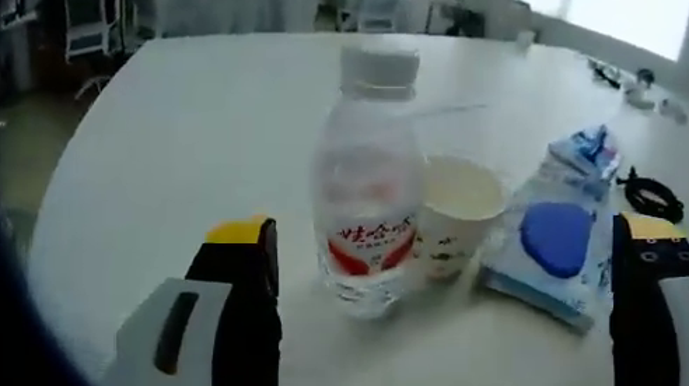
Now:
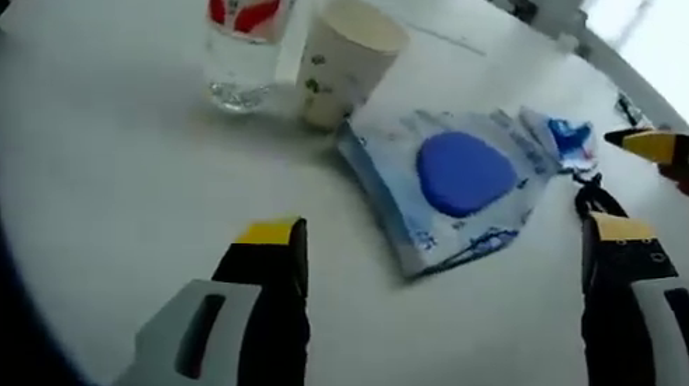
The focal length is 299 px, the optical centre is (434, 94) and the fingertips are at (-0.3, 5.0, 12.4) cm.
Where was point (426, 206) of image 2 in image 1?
[558, 281]
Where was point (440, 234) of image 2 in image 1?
[582, 294]
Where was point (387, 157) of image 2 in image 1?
[513, 266]
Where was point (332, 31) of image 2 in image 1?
[445, 216]
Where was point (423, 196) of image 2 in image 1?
[551, 275]
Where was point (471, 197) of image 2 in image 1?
[575, 252]
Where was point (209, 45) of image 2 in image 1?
[347, 287]
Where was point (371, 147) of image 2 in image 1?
[502, 267]
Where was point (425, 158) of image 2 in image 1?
[531, 246]
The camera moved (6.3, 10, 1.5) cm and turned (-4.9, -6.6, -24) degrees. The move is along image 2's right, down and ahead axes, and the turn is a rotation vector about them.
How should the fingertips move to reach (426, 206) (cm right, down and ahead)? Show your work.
Match in image 1: (558, 281)
Lens distortion: too large to triangulate
Depth ≈ 19.0 cm
Right of the camera ≈ -0.6 cm
Down from the camera ≈ 7.5 cm
Offset = (right, down, depth) - fingertips = (-0.6, 7.5, 19.0) - (-0.3, 5.0, 12.4) = (-0.3, 2.5, 6.6) cm
If I closed now, would that point be between the fingertips? no
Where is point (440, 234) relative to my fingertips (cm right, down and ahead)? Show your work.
Match in image 1: (582, 294)
Lens distortion: too large to triangulate
Depth ≈ 16.8 cm
Right of the camera ≈ 0.3 cm
Down from the camera ≈ 8.5 cm
Offset = (right, down, depth) - fingertips = (0.3, 8.5, 16.8) - (-0.3, 5.0, 12.4) = (0.6, 3.5, 4.4) cm
If I closed now, would that point be between the fingertips? no
